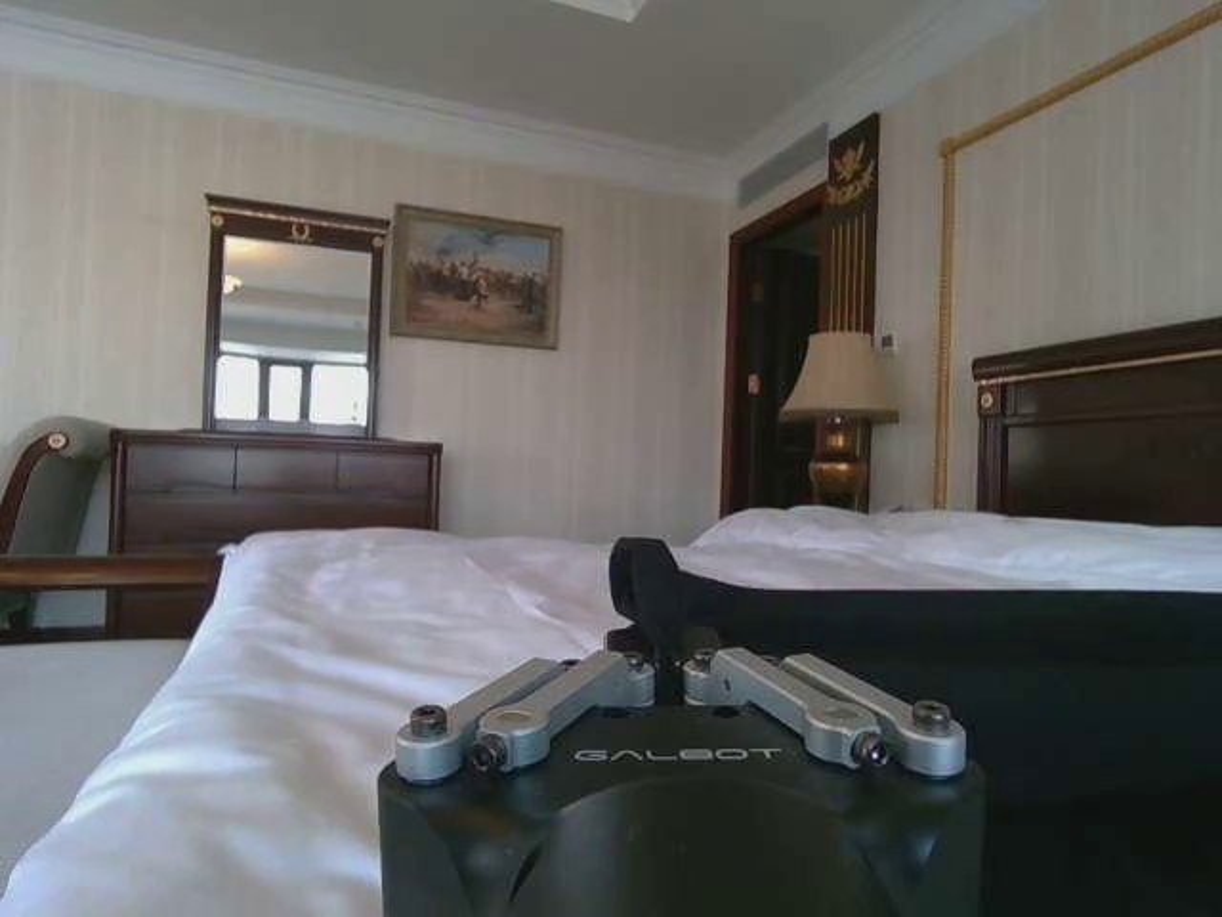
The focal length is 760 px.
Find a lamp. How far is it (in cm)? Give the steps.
Pixel: (842, 386)
Endpoints: (812, 483), (870, 335)
Size in the image = √((870 − 812)² + (483 − 335)²) = 159 px
True size ≈ 57.6 cm
Depth = focal length × true size / size in the image = 760 × 57.6 / 159 = 275.3 cm
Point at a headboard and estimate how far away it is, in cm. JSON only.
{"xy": [1100, 428], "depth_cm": 207.1}
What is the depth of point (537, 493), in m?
3.701
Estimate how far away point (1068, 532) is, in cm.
112.8
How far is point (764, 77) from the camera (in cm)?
321.0
